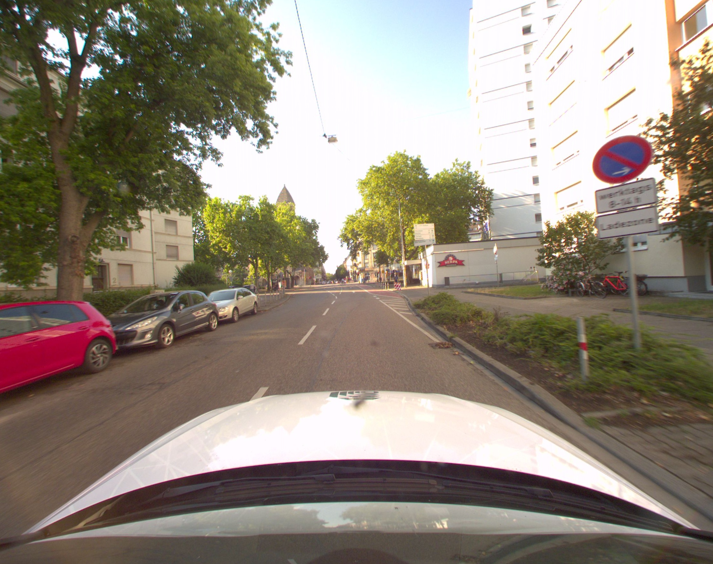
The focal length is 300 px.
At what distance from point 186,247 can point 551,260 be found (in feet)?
125

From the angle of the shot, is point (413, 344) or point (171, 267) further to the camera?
point (171, 267)

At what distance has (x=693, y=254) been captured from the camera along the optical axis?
37.7 ft

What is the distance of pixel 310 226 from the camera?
77.9 m

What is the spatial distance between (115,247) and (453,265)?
26.9 m

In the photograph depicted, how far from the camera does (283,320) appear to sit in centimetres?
1212

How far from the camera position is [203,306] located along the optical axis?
10085 mm

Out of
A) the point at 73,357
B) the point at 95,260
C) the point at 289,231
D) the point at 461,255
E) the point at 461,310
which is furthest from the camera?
the point at 289,231

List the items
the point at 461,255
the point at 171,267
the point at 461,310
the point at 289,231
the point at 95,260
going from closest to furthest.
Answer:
1. the point at 461,310
2. the point at 95,260
3. the point at 461,255
4. the point at 171,267
5. the point at 289,231

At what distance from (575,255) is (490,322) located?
9.67m

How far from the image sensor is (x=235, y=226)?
4753 cm

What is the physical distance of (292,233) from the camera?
6444 cm

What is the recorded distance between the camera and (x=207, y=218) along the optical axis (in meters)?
47.4

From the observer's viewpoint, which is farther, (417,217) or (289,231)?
(289,231)

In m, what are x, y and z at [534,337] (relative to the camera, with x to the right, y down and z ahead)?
(3.14, 0.95, 5.37)

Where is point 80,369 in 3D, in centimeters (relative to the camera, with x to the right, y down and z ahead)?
(-501, 156, 535)

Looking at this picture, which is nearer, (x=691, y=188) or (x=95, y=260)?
(x=691, y=188)

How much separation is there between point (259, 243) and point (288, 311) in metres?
38.0

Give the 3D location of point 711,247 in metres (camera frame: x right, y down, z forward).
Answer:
(8.92, -0.85, 7.73)

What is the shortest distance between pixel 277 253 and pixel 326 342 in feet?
193

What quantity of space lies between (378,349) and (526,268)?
94.5 feet

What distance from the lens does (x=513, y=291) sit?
1754cm

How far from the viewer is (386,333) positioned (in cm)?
858
